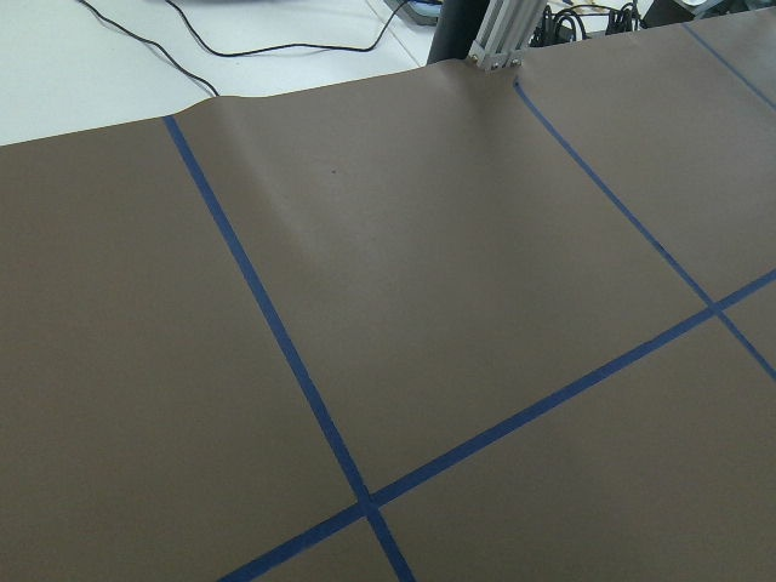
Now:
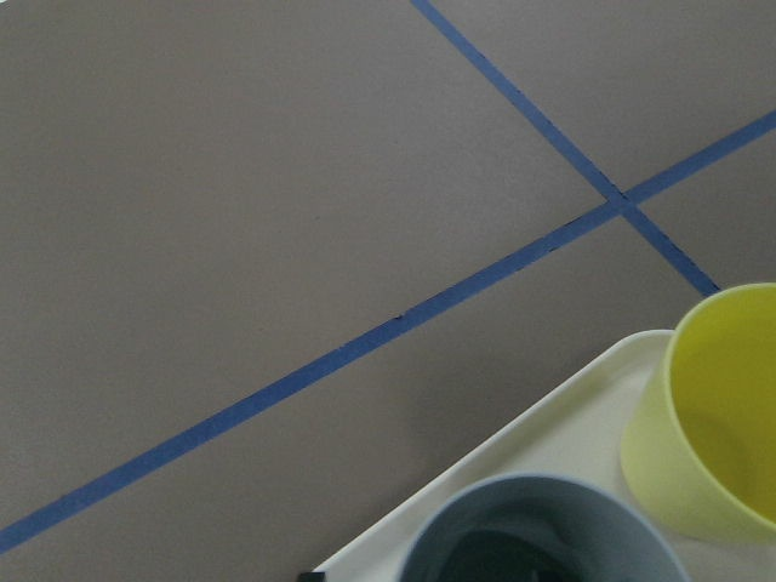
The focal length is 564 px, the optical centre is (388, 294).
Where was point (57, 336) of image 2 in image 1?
out of view
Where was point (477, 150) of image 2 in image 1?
[264, 438]
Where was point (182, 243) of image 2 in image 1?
out of view
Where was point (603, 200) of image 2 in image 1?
[354, 501]
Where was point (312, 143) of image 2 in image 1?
[121, 412]
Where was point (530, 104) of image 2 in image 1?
[317, 396]
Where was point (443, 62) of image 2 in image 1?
[254, 340]
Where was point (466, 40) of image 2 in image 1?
[278, 319]
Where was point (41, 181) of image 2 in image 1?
out of view
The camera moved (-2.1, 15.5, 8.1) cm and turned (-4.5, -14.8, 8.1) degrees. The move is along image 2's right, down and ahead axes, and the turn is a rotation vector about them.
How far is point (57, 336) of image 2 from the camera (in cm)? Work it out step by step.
In image 1: out of view, so can't triangulate
Depth by eye ≈ 28.4 cm
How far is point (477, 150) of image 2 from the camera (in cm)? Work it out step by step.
In image 1: (264, 438)
Lens distortion: small
Without the rotation = (264, 438) rotated by (4.5, 14.8, -8.1) degrees = (430, 395)
Disparity in y = 395 − 150 = 245 px
Pixels from centre = 395 − 294 = 101 px
Depth = (focal length × move down − pixels from centre × move ahead) / disparity = (564 × 15.5 − 101 × 8.1) / 245 = (8742 − 818.1) / 245 = 7923.9 / 245 = 32.3 cm
